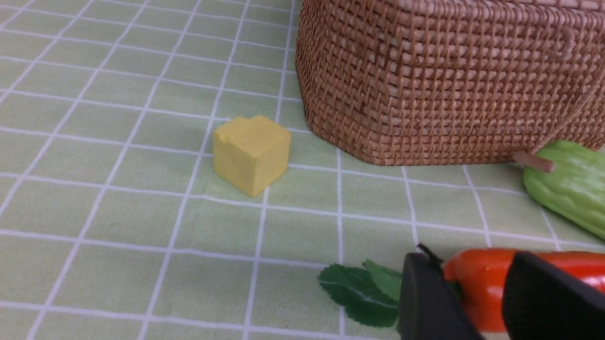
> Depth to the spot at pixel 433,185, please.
Approx. 29.9 centimeters.
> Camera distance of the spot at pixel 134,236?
Approx. 23.4 centimeters.
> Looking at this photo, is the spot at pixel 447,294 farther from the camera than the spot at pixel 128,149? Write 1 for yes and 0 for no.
0
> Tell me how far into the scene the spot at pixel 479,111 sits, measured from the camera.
Approx. 28.3 centimeters.
